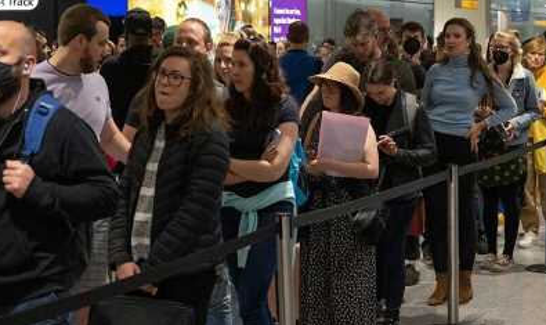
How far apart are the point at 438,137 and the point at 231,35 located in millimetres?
2060

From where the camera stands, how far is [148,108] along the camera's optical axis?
4.59 m

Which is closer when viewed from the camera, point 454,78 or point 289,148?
point 289,148

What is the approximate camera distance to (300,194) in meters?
5.84

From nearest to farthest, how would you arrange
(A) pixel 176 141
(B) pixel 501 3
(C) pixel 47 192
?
(C) pixel 47 192 < (A) pixel 176 141 < (B) pixel 501 3

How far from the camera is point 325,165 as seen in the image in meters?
6.16

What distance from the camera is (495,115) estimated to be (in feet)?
26.7

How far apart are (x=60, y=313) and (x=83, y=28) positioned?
7.07ft

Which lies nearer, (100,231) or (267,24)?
(100,231)

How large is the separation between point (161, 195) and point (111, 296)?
646 mm

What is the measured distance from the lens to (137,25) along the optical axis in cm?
682

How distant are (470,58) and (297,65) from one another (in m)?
1.56

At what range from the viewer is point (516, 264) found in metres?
9.50

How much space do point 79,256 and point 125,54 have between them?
9.69 ft

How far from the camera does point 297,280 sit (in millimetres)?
6484

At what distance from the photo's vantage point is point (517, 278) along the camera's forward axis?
29.4 feet

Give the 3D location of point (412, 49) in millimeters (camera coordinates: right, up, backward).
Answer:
(1129, 916, -10044)

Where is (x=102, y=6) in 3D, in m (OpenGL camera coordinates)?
(-2.09, 1.92, -15.29)

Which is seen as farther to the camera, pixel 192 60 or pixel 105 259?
pixel 105 259

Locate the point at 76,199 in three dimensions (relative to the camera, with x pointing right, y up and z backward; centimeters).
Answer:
(-60, -11, -381)

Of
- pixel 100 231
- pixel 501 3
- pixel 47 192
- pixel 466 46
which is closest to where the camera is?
pixel 47 192

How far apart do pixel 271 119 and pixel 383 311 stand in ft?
7.14

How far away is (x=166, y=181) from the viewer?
14.3ft
